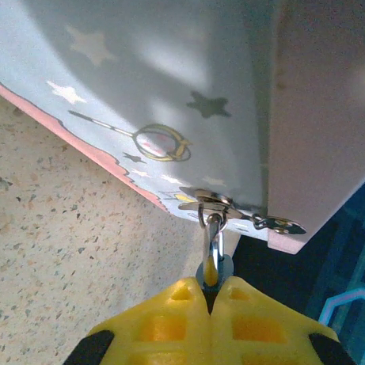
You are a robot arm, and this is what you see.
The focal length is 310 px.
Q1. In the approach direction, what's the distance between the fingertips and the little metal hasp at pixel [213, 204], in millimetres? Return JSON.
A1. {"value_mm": 26}

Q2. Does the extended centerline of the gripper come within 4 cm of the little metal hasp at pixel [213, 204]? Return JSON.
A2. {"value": true}

